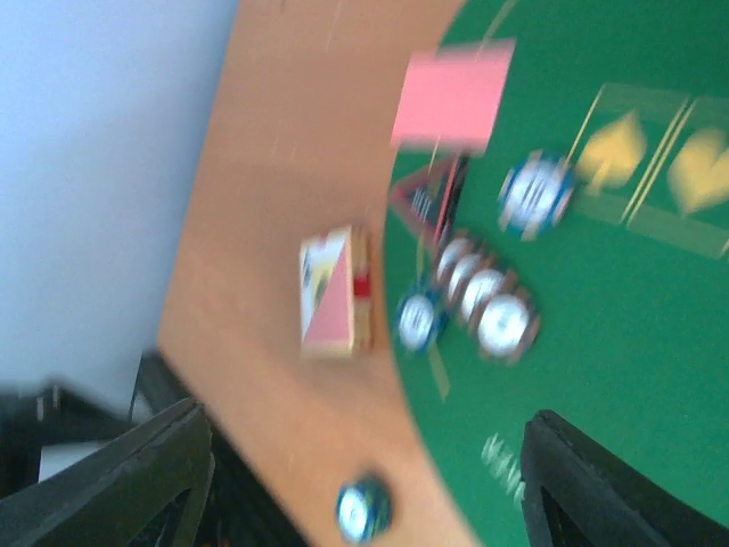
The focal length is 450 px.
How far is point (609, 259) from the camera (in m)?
0.229
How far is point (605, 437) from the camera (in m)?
0.223
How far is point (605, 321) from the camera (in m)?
0.228
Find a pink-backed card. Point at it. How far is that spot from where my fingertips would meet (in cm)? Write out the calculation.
Where the fingertips would meet: pixel (369, 430), depth: about 9.5 cm
Pink-backed card: pixel (453, 86), depth: about 30.9 cm
Forward = object depth - fingertip depth = 30.9 - 9.5 = 21.4 cm
Right of the fingertips: about 6.1 cm
Down from the fingertips: about -16.4 cm
Distance = sqrt(forward^2 + right^2 + down^2) = sqrt(21.4^2 + 6.1^2 + (-16.4)^2) = 27.6 cm
